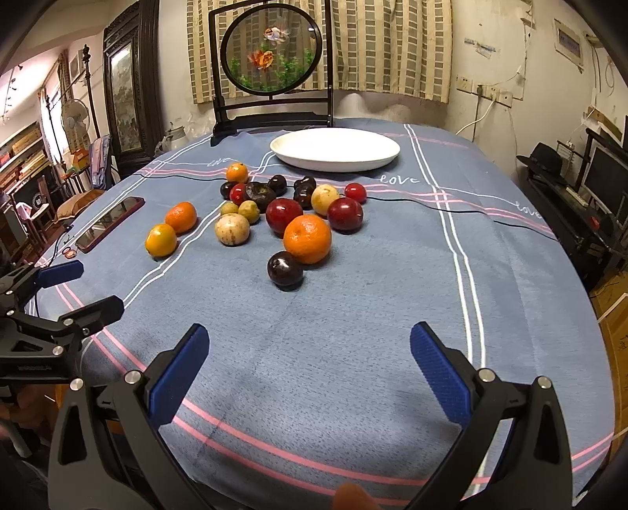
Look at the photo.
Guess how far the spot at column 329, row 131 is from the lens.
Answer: Its depth is about 0.525 m.
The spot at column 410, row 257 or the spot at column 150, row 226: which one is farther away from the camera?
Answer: The spot at column 150, row 226 is more distant.
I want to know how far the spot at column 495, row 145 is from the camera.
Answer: I'd estimate 0.920 m.
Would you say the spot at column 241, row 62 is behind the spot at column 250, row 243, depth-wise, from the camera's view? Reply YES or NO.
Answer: YES
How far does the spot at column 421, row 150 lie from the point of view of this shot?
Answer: Somewhere near 0.465 m.
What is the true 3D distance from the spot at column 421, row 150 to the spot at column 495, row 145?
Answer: I'd say 0.948 m.
